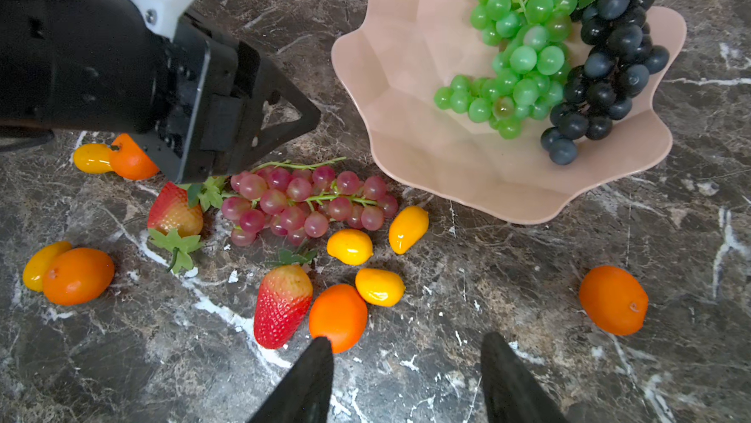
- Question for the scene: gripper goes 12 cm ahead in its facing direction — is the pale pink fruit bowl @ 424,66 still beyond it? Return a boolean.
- true
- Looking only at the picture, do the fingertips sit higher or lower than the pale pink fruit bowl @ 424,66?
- lower
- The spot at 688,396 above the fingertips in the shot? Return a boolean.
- false
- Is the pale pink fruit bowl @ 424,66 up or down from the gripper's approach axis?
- up
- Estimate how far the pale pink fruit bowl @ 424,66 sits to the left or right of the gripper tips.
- right by 0.8 in
